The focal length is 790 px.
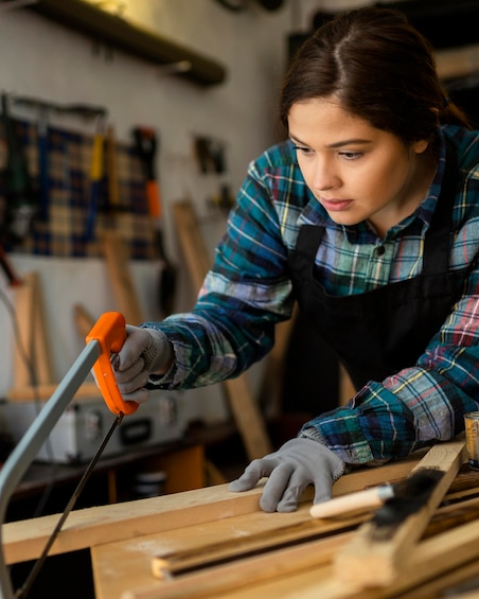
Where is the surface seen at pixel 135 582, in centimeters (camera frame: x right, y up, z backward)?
(-11, -31, -85)

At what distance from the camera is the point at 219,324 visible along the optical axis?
1596mm

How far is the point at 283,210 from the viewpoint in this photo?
168cm

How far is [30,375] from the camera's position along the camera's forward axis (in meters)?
2.82

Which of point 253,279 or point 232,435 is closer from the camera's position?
point 253,279

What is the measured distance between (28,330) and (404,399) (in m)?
1.82

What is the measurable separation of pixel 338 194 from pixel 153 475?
1.66 meters

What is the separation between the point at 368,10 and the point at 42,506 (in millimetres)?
1523

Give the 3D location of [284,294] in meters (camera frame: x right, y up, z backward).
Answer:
(0.10, 0.01, -1.73)

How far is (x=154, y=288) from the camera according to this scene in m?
3.63

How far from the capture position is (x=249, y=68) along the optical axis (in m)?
4.47

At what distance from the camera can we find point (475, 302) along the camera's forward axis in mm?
1495

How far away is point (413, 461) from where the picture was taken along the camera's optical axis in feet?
4.41

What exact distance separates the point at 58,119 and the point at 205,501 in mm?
2318

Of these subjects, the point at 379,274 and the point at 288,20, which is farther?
the point at 288,20

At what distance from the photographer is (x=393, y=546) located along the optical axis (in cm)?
72

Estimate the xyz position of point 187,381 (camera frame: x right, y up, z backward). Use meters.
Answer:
(-0.10, -0.16, -1.51)

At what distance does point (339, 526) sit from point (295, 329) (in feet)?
10.9

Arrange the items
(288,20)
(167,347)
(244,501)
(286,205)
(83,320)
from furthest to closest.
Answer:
(288,20), (83,320), (286,205), (167,347), (244,501)

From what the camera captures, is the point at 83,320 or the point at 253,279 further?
the point at 83,320

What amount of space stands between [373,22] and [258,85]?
10.5 feet

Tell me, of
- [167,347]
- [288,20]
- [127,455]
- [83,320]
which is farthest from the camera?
[288,20]

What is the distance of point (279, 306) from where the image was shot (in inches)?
67.9
